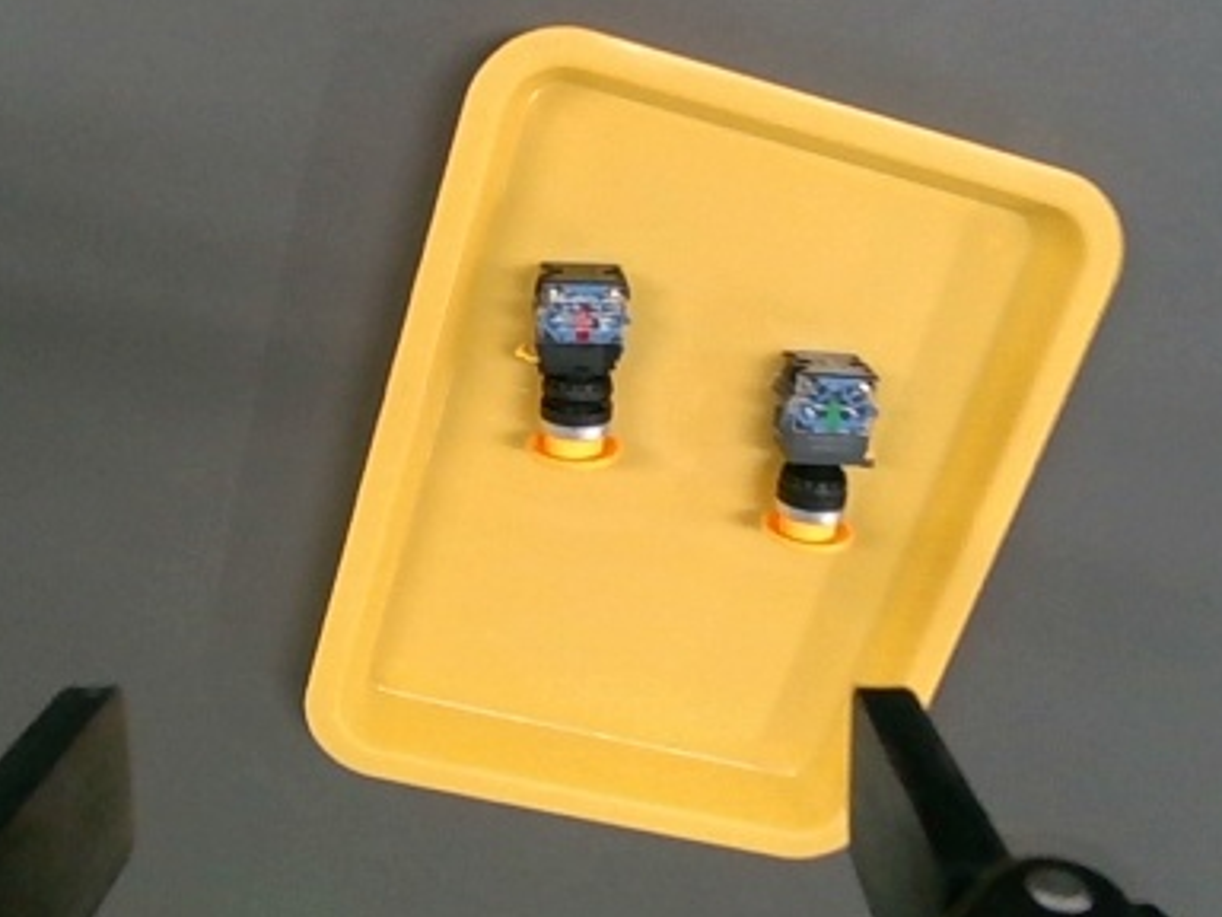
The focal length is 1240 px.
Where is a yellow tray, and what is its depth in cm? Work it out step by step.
Location: (561, 641)
Endpoints: (389, 376), (995, 551)
Apparent size = √((995 − 389)² + (551 − 376)²) = 631 px
Actual size ≈ 26.5 cm
Depth = focal length × actual size ÷ apparent size = 1240 × 26.5 ÷ 631 = 52.1 cm
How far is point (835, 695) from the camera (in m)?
0.572
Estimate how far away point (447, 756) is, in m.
0.550
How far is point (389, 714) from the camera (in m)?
0.552
